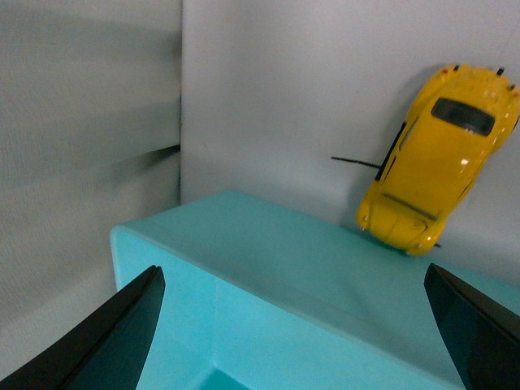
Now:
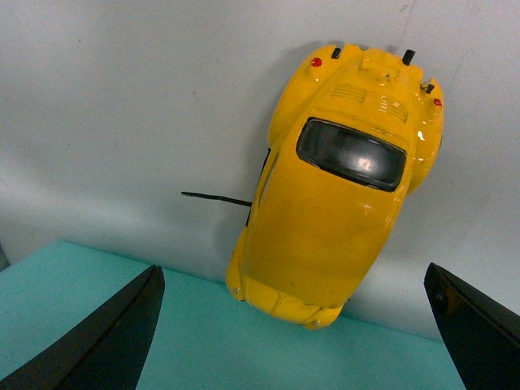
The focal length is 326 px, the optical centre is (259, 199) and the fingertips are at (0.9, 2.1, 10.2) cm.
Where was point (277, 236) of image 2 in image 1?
[414, 162]
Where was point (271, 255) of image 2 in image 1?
[408, 174]
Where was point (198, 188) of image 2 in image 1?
[344, 154]
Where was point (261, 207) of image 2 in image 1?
[402, 146]
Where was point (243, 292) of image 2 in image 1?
[369, 219]
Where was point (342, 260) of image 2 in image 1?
[450, 175]
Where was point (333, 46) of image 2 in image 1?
[454, 65]
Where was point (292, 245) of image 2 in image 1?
[422, 166]
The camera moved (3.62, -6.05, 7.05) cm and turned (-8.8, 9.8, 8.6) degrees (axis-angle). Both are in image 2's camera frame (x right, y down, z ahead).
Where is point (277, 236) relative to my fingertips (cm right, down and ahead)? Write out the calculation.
Match in image 1: (414, 162)
Lens distortion: small
Without the rotation = (414, 162) rotated by (8.8, -9.8, -8.6) degrees = (344, 96)
Disparity in y = 96 − 236 = -140 px
Pixels from centre = 96 − 199 = -103 px
Depth = (focal length × move down − pixels from centre × move ahead) ÷ disparity = (326 × (-6.05) − (-103) × 7.05) ÷ (-140) = (-1972.3 − (-726.15)) ÷ (-140) = -1246.15 ÷ (-140) = 8.9 cm
Right of the camera = (x − centre x) × depth ÷ focal length = (277 − 259) × 8.9 ÷ 326 = 0.5 cm
Down from the camera = (y − centre y) × depth ÷ focal length = (236 − 199) × 8.9 ÷ 326 = 1.0 cm
Offset = (right, down, depth) − fingertips = (0.5, 1.0, 8.9) − (0.9, 2.1, 10.2) = (-0.4, -1.1, -1.3) cm
Between the fingers? maybe
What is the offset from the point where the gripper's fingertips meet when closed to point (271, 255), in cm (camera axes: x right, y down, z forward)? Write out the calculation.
Match in image 1: (408, 174)
Lens distortion: small
Without the rotation = (408, 174) rotated by (8.8, -9.8, -8.6) degrees = (339, 108)
Disparity in y = 108 − 255 = -147 px
Pixels from centre = 108 − 199 = -91 px
Depth = (focal length × move down − pixels from centre × move ahead) ÷ disparity = (326 × (-6.05) − (-91) × 7.05) ÷ (-147) = (-1972.3 − (-641.55)) ÷ (-147) = -1330.75 ÷ (-147) = 9.1 cm
Right of the camera = (x − centre x) × depth ÷ focal length = (271 − 259) × 9.1 ÷ 326 = 0.3 cm
Down from the camera = (y − centre y) × depth ÷ focal length = (255 − 199) × 9.1 ÷ 326 = 1.6 cm
Offset = (right, down, depth) − fingertips = (0.3, 1.6, 9.1) − (0.9, 2.1, 10.2) = (-0.6, -0.5, -1.1) cm
Between the fingers? maybe
